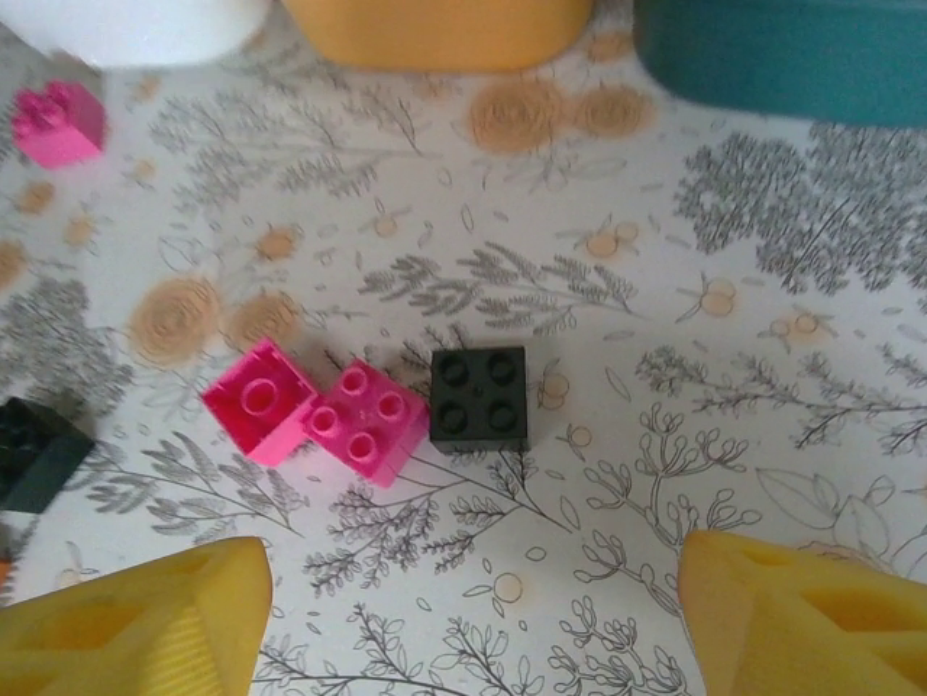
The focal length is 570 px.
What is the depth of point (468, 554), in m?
0.186
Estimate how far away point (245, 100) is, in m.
0.281
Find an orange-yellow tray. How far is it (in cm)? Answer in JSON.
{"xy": [436, 29], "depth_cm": 23.5}
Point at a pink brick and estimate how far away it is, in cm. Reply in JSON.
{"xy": [365, 421], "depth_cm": 18.8}
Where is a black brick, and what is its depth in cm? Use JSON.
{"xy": [478, 399], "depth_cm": 18.6}
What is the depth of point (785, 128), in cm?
22.8
